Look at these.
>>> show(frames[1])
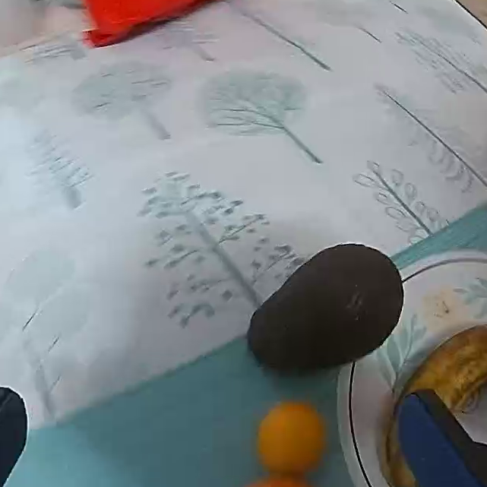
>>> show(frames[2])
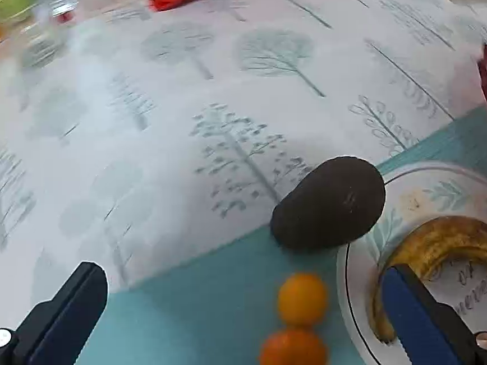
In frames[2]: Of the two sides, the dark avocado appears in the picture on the right.
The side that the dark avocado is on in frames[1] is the right.
